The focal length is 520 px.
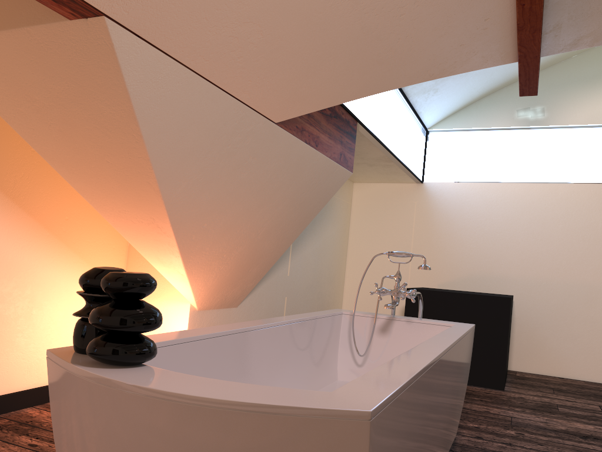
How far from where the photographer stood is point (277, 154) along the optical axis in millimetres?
2661

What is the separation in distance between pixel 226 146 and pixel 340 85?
0.59 metres

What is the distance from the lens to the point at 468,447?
2.81 meters

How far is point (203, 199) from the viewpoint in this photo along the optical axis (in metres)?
2.47

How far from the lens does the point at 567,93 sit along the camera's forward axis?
5.31 metres

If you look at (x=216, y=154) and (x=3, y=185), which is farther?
(x=3, y=185)

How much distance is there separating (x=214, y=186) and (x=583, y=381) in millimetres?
4353

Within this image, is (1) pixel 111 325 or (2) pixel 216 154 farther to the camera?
(2) pixel 216 154

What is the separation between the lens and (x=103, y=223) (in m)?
3.30

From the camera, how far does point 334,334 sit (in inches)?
113

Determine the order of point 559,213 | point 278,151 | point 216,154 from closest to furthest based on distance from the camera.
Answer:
point 216,154
point 278,151
point 559,213

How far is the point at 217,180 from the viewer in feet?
8.01

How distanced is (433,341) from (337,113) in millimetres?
1740

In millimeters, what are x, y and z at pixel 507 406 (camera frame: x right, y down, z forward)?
(1497, 1157, 3783)

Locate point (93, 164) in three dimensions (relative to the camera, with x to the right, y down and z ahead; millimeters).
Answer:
(-858, -341, 2157)

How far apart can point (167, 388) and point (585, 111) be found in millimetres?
5507

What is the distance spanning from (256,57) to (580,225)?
437 cm

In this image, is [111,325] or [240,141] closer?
[111,325]

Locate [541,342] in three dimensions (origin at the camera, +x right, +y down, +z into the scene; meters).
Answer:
(2.40, 0.96, 5.21)

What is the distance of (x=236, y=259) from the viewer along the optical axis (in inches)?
127

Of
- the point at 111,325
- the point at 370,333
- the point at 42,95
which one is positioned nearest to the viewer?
the point at 111,325

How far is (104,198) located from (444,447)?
1838 mm

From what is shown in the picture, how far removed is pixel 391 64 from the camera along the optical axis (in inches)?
93.2
